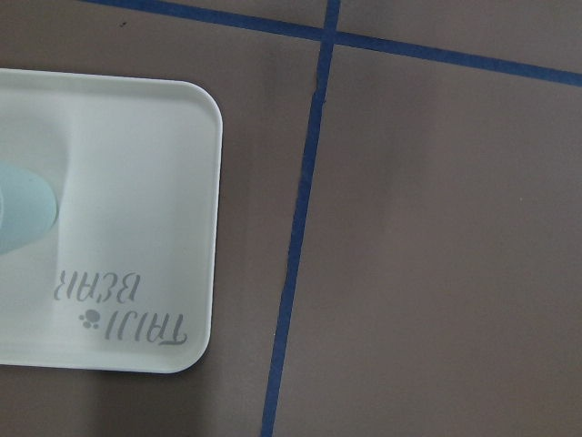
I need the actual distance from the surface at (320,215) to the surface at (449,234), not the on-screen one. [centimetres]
11 centimetres
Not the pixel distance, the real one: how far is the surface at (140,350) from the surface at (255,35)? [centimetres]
26 centimetres
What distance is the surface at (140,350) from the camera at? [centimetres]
33 centimetres
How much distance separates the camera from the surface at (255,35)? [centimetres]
33 centimetres
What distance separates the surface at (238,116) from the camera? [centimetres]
33 centimetres
